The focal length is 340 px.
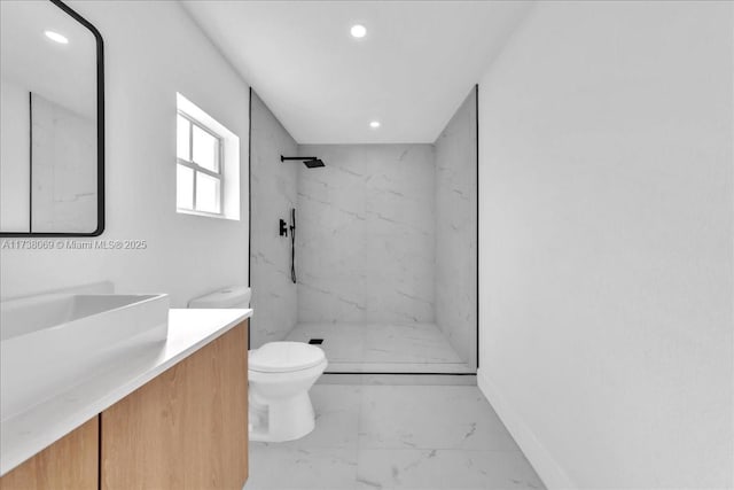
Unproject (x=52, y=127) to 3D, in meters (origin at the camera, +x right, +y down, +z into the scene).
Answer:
(-0.92, -0.34, 1.01)

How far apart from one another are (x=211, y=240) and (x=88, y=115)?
0.96m

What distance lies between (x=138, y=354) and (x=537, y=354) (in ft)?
5.31

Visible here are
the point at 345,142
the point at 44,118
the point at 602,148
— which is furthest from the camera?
the point at 345,142

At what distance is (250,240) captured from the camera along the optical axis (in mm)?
2631

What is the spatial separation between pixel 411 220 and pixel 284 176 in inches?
62.4

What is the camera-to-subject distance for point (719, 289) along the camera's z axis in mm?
806

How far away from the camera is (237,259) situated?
2416 millimetres

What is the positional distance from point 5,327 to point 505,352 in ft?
7.08

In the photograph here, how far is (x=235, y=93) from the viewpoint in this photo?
2350mm

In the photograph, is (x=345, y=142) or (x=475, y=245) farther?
(x=345, y=142)

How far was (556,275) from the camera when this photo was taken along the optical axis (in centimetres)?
149

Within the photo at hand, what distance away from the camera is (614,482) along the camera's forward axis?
3.72 feet

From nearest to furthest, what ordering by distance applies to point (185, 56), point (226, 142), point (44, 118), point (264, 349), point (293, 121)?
point (44, 118)
point (185, 56)
point (264, 349)
point (226, 142)
point (293, 121)

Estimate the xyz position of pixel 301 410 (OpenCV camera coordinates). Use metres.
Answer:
(-0.37, 0.94, 1.96)

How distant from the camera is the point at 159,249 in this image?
154 centimetres

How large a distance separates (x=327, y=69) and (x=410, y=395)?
2.33 m

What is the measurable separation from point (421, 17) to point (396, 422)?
228cm

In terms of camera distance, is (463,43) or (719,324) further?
(463,43)

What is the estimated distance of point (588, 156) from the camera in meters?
1.28

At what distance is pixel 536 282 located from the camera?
5.51 feet

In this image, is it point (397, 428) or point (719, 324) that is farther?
point (397, 428)

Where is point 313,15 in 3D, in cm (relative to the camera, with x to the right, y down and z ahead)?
(-28, -118, 178)
